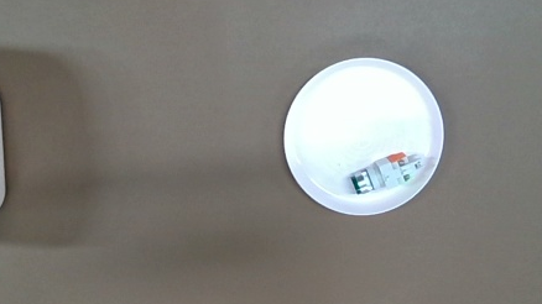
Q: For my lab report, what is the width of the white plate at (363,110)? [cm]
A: Approx. 18.6 centimetres
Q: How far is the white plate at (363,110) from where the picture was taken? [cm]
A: Approx. 56.5 centimetres
